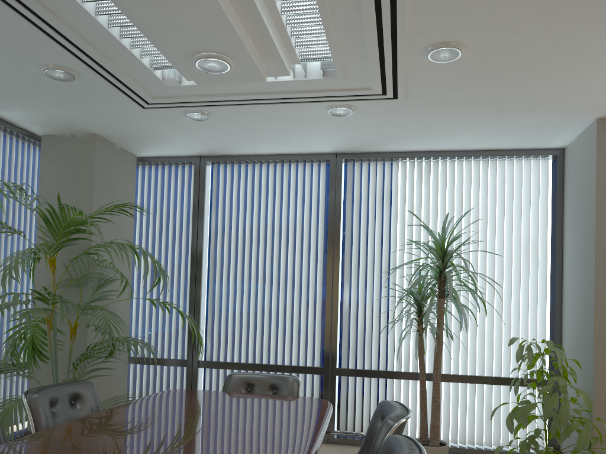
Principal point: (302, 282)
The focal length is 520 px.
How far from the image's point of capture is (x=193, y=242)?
18.9 feet

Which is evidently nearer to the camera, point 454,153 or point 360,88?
point 360,88

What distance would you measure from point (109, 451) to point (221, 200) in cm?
381

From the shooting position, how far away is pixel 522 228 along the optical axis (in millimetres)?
5260

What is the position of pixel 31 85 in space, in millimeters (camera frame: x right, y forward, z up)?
(-2059, 3951, 1493)

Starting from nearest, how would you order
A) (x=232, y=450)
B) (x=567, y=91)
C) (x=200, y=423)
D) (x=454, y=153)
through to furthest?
(x=232, y=450) → (x=200, y=423) → (x=567, y=91) → (x=454, y=153)

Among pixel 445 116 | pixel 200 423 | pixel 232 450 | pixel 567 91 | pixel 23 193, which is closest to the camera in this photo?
pixel 232 450

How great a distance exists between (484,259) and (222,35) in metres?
3.57

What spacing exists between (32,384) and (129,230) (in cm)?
186

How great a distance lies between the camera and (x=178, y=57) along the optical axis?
9.85ft

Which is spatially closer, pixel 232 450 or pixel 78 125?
pixel 232 450

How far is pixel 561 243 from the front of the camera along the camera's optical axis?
199 inches

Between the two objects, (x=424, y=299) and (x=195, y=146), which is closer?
(x=424, y=299)

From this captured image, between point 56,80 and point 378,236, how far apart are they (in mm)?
3249

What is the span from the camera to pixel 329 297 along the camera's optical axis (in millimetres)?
5460

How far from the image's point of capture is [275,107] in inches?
167

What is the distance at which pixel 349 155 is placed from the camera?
548 cm

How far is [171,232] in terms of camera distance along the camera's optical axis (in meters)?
5.92

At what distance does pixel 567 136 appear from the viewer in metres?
4.75

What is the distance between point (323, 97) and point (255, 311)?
257 cm

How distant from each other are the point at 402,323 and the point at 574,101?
2531 millimetres

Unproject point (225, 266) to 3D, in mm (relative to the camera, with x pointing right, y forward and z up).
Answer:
(-864, 5796, 173)

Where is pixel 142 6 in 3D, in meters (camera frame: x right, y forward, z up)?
(-0.76, 2.49, 1.32)
